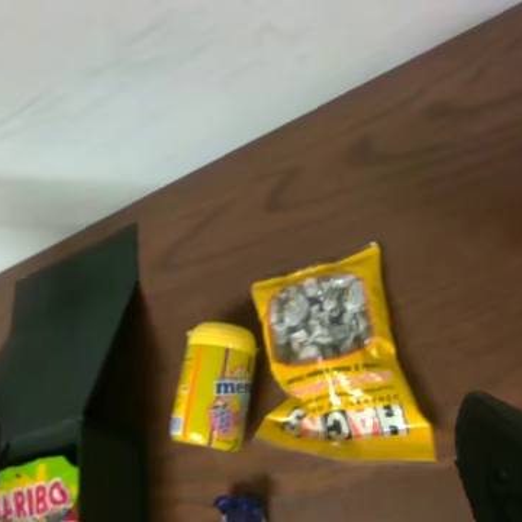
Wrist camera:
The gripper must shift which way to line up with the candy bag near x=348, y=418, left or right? right
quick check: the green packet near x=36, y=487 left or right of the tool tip left
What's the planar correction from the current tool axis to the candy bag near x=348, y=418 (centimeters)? right 8.6 centimeters, then down 16.0 centimeters
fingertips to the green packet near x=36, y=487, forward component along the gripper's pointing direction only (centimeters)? 22.3 centimeters
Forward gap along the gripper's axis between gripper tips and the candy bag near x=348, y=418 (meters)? 0.174 meters
